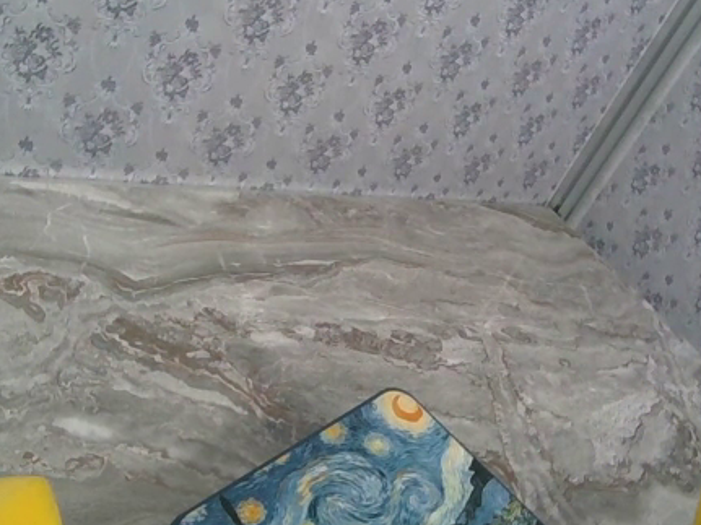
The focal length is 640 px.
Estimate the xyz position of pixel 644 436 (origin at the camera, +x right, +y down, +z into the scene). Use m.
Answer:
(0.270, 0.160, 0.578)

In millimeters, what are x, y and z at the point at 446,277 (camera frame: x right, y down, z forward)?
(99, 15, 659)

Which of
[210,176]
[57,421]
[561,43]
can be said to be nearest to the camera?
[57,421]

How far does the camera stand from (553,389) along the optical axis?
57.9 centimetres

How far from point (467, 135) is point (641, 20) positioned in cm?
26.0

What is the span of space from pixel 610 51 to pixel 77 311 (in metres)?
0.693

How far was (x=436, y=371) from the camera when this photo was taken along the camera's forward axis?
1.749ft

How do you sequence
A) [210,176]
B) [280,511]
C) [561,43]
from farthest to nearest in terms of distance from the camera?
[561,43] → [210,176] → [280,511]

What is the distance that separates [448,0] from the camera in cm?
63.3

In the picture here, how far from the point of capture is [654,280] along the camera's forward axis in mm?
840

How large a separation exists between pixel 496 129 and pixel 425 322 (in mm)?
325

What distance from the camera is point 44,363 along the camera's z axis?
1.290 ft

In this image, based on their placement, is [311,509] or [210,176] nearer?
[311,509]

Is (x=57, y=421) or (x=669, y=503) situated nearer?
(x=57, y=421)

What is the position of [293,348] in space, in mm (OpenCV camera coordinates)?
(-43, 66, 487)

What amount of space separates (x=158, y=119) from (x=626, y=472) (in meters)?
0.510

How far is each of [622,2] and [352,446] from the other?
2.146 feet

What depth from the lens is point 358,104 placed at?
67.0 centimetres

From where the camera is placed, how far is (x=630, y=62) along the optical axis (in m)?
0.828

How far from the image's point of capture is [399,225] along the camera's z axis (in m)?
0.705

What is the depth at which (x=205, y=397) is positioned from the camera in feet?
1.376

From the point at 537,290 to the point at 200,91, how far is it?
1.356ft

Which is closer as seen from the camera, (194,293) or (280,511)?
(280,511)
